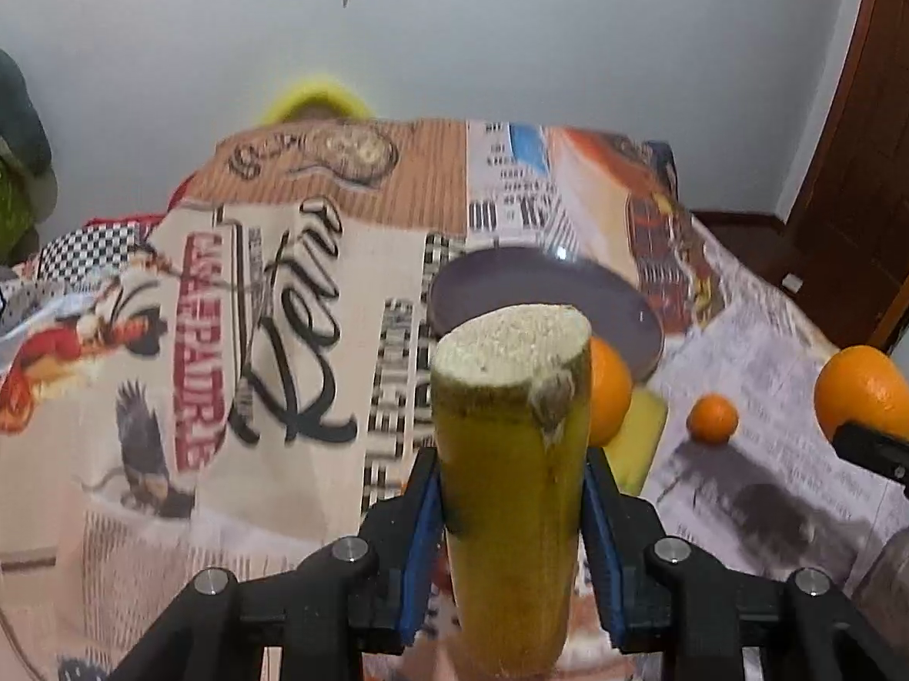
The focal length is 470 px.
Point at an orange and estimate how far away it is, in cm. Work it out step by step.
Position in the image: (609, 373)
Edges: (610, 441), (611, 347)
Size in pixels = √((611 - 610)² + (441 - 347)²) = 94 px
Real size ≈ 5.3 cm
Depth = focal length · real size / size in pixels = 470 · 5.3 / 94 = 26.5 cm
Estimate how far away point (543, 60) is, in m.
1.268
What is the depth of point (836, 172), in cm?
169.3
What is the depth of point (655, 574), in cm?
7.2
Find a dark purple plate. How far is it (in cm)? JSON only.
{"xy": [480, 283], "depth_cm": 40.5}
